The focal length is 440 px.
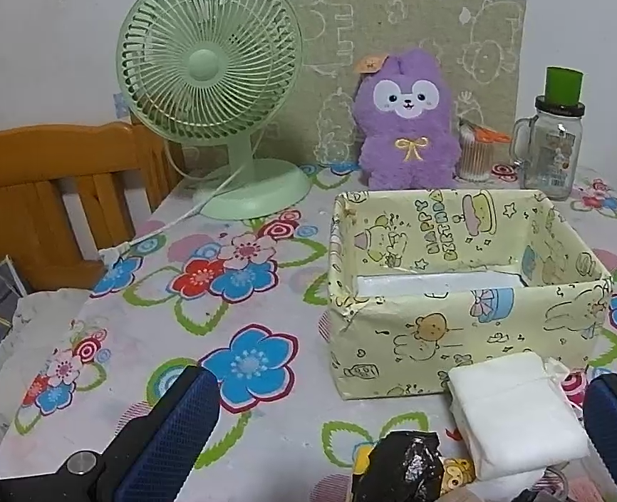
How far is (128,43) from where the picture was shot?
1.402ft

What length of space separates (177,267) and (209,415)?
0.41m

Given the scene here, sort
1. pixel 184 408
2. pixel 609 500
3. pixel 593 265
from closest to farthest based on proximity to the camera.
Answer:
pixel 184 408, pixel 609 500, pixel 593 265

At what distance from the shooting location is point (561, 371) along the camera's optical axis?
0.25 m

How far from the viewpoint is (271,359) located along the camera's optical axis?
362 millimetres

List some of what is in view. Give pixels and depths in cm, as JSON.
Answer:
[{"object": "purple plush", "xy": [405, 127], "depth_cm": 55.2}, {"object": "yellow cartoon-print fabric box", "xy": [465, 309], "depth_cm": 25.1}, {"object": "wooden chair", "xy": [31, 191], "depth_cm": 77.4}, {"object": "green desk fan", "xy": [212, 88], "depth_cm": 44.7}, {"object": "folded white cloth", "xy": [511, 417], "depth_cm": 22.4}]

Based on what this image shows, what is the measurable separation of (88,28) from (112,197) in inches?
12.19

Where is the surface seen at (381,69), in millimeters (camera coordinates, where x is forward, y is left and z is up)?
(581, -96, 258)

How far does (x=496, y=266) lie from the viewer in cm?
40.1

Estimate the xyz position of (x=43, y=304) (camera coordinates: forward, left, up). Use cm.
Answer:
(61.8, 44.0, -8.5)

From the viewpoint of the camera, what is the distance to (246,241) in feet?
1.73

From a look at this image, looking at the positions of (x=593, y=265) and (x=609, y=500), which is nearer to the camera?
(x=609, y=500)

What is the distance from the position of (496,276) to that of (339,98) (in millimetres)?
396

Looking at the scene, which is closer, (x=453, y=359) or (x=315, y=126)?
(x=453, y=359)

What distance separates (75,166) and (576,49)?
35.35 inches

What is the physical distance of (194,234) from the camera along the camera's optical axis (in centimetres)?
55.0

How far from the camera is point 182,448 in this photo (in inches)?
3.54

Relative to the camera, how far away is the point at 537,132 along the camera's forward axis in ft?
1.73
